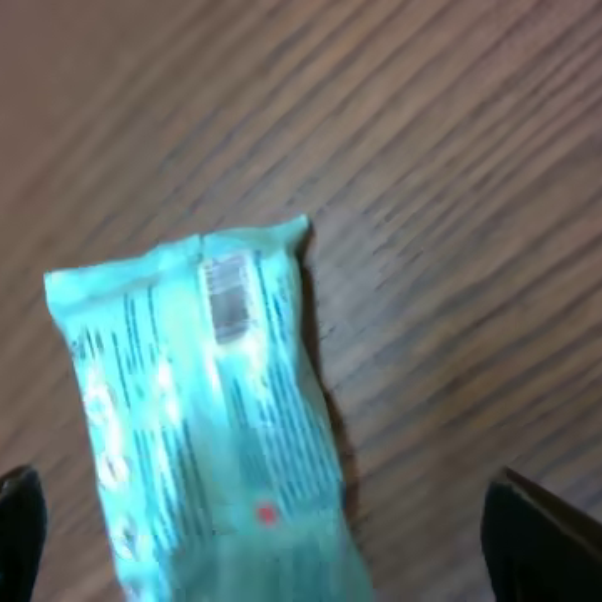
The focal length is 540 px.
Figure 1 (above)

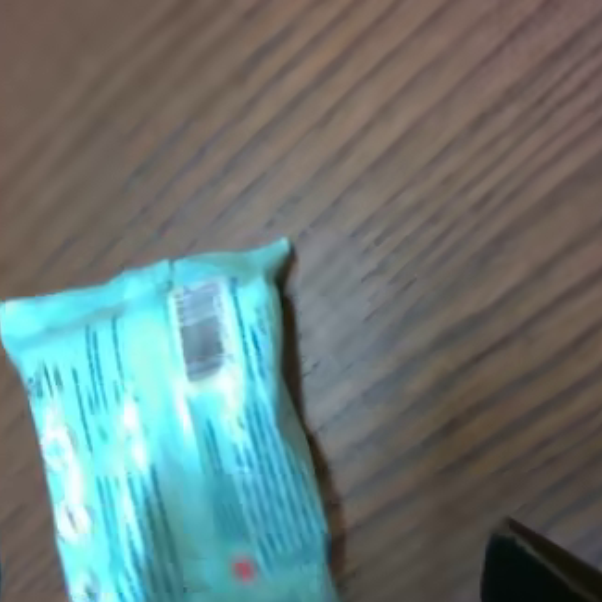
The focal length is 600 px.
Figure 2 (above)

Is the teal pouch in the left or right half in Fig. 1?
left
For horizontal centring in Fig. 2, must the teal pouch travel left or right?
right
